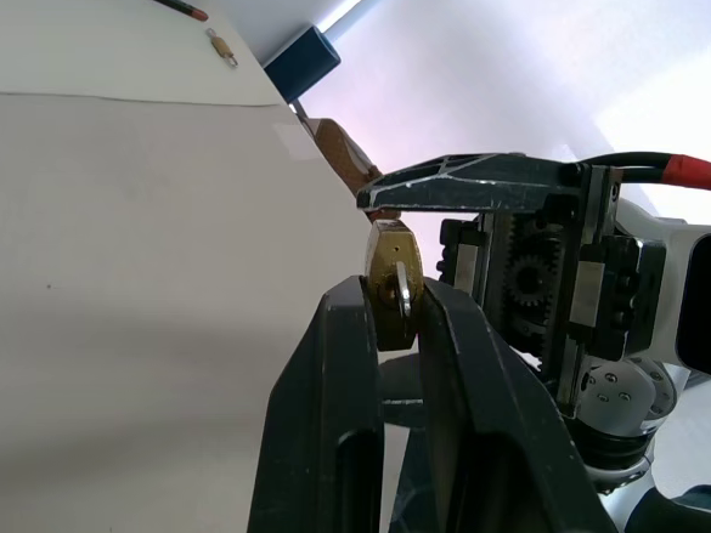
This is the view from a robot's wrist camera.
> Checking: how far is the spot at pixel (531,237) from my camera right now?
14.8 cm
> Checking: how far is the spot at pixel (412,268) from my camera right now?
9.9 cm
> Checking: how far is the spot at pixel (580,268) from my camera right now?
13.8 cm
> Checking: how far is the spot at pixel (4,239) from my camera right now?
22.6 cm
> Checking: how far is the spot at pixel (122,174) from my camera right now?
32.3 cm
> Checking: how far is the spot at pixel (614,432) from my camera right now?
26.8 cm
